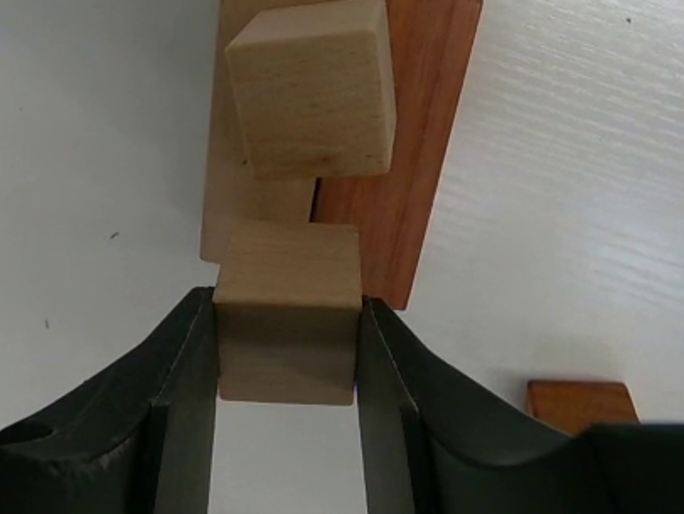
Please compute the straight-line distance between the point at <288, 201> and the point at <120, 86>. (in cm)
5.8 cm
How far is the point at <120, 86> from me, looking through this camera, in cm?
17.9 cm
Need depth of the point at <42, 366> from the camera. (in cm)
24.5 cm
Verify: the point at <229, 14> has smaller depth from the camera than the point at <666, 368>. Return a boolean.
true
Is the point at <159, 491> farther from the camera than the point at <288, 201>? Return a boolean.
false
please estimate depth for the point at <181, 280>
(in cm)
21.4 cm
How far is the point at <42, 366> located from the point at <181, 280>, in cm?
7.5 cm
